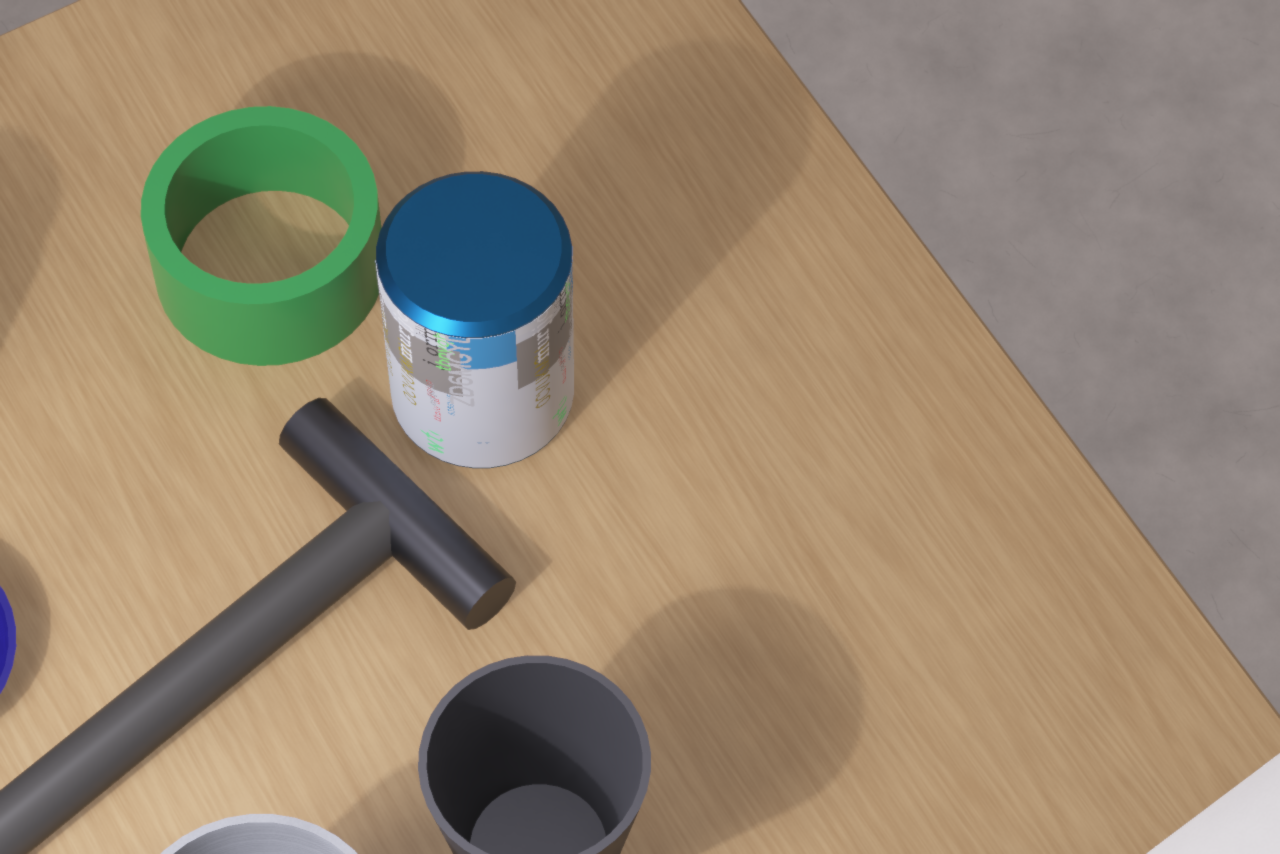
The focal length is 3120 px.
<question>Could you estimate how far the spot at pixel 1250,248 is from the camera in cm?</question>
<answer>220.1 cm</answer>
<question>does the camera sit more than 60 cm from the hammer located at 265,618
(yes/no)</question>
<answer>yes</answer>
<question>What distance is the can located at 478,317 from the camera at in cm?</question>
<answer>115.4 cm</answer>
